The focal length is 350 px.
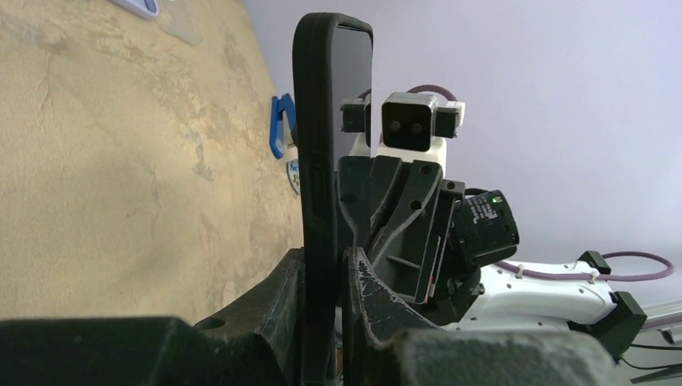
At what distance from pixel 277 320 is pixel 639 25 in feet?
2.638

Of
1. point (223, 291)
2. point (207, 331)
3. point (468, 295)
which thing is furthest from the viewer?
point (468, 295)

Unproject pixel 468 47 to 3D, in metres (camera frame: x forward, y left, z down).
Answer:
(0.648, -0.231, -0.281)

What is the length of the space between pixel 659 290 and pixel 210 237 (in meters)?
0.849

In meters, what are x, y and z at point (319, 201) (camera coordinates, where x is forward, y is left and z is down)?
(0.102, 0.008, 0.002)

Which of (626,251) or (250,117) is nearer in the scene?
(250,117)

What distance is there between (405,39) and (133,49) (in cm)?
49.6

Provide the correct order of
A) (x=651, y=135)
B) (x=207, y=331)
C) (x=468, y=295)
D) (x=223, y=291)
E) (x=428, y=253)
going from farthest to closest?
(x=651, y=135), (x=468, y=295), (x=223, y=291), (x=428, y=253), (x=207, y=331)

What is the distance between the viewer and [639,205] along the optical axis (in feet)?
2.147

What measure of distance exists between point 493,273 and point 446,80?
42.1 cm

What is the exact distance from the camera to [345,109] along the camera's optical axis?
0.338 ft

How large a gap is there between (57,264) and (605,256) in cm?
84.9

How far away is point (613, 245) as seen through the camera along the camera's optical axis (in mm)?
677

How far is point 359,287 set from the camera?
0.095 meters

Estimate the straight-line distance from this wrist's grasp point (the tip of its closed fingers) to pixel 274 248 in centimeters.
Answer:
33.4

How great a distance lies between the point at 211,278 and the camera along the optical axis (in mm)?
319

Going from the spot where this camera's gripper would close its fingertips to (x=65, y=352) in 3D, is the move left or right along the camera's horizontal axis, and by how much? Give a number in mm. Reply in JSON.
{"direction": "left", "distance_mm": 18}

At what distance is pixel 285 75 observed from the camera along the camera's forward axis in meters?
0.706

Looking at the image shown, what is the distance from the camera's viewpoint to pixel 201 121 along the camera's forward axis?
38.6 cm

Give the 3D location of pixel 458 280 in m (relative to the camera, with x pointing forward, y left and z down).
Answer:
(0.351, -0.115, 0.086)

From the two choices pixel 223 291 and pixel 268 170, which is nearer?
pixel 223 291

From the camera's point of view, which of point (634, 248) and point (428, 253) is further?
point (634, 248)

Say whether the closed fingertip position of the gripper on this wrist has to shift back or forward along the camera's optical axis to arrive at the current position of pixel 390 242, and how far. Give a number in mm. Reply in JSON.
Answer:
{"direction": "forward", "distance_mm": 62}

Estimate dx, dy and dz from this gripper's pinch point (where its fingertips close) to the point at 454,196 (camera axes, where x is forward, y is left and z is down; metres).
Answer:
(0.112, -0.089, -0.025)

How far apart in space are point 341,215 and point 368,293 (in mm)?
27

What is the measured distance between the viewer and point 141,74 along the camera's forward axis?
0.310m

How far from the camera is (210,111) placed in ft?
1.352
